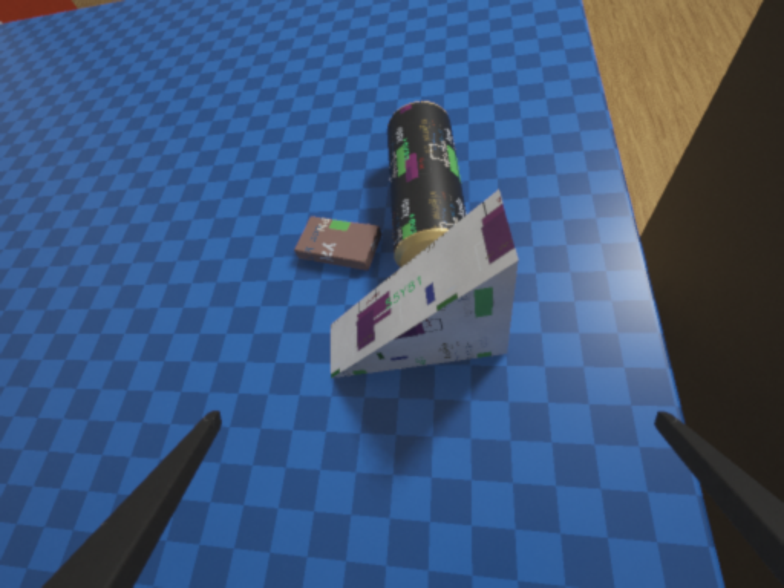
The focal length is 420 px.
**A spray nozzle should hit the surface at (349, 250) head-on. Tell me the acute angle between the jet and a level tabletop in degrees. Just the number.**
89

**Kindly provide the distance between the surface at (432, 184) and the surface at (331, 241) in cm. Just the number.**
9.2

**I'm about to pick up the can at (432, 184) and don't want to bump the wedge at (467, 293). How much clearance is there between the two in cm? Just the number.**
2.2

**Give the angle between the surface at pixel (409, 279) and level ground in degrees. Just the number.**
43

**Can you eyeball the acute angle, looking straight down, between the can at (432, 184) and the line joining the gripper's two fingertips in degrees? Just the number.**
87

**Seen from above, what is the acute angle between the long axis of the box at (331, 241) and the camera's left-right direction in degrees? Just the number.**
18

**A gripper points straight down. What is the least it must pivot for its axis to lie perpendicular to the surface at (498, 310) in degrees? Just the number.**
90

